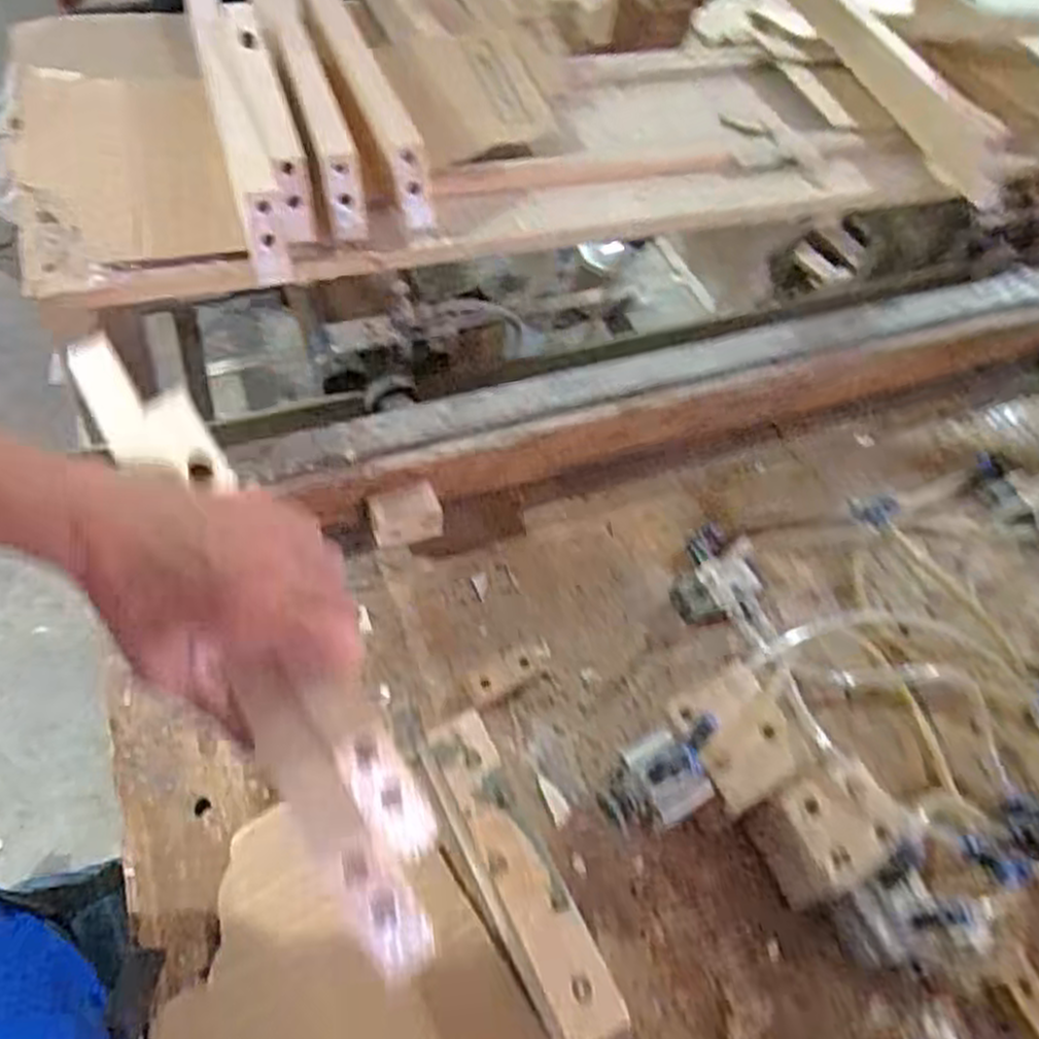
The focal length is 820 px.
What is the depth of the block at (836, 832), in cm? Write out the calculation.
Edge pixels: (778, 888), (904, 805)
Real span ≈ 10.9 cm
Span in pixels = √((904 − 778)² + (888 − 805)²) = 151 px
Depth = focal length × real span ÷ span in pixels = 820 × 10.9 ÷ 151 = 59.2 cm
